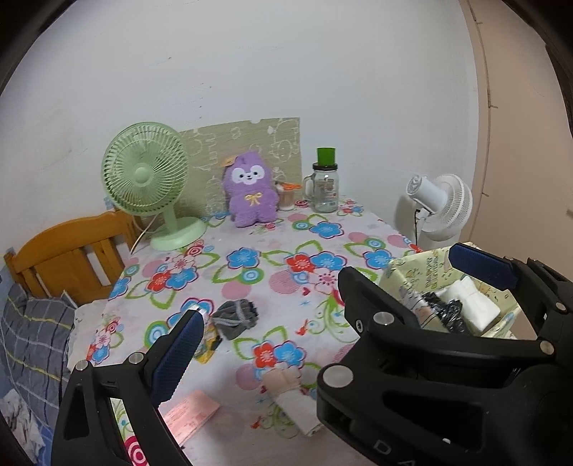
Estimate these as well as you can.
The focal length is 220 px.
Operator: Please tell me the depth of the surface at (251,209) as seen from the camera.
Robot: Approximately 56.6 cm
Operator: Please compute the straight-line distance between the white fan @ (440,208) and the pink card @ (189,415).
Robot: Approximately 92.8 cm
Operator: the depth at the purple plush @ (250,195)?
Robot: Approximately 56.1 cm
Operator: Is the green desk fan @ (147,182) at a shallower depth than the yellow-green fabric box @ (419,265)?
Robot: No
Operator: Estimate depth: the pink card @ (189,415).
Robot: Approximately 17.7 cm
Operator: Is the white folded cloth @ (472,308) or the white fan @ (440,208) the nearer one?
Robot: The white folded cloth
